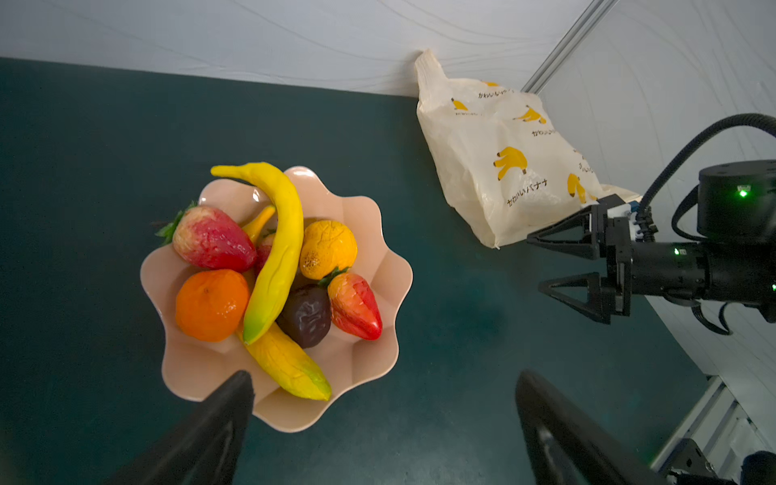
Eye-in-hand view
After turning the picture upside down, would the dark fruit near <304, 314> end up nearer the bottom edge than the strawberry near <210, 239>?
[A] yes
[B] no
Answer: [B] no
Would a rule saying the gripper must be to the right of the strawberry near <210, 239>, in the camera's view, be satisfied?
[A] no
[B] yes
Answer: [B] yes
In a left-to-right scan of the image, is the pink bowl near <197, 365> met after or before the midpoint?
[A] after
[B] before
Answer: [B] before
Suppose the fruits near <269, 277> gets bumped leftward in the photo. Does that move it toward the centre?
[A] yes
[B] no
Answer: [B] no
